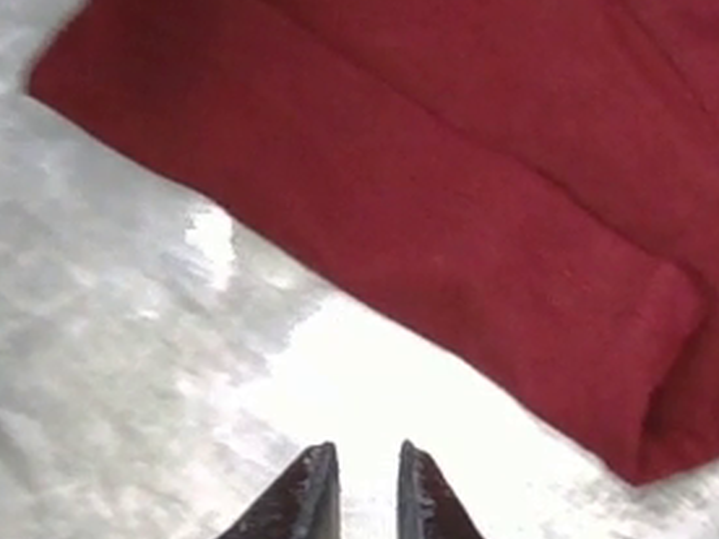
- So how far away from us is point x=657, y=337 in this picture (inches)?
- I'd say 9.0 inches.
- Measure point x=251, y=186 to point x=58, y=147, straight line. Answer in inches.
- They're about 2.4 inches apart.
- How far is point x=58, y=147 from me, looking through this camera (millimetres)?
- About 286 millimetres.
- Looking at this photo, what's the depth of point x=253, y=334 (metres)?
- Roughly 0.264 metres.
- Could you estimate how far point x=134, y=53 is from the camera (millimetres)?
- It's about 275 millimetres away.
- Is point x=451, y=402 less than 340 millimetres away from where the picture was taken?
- Yes.
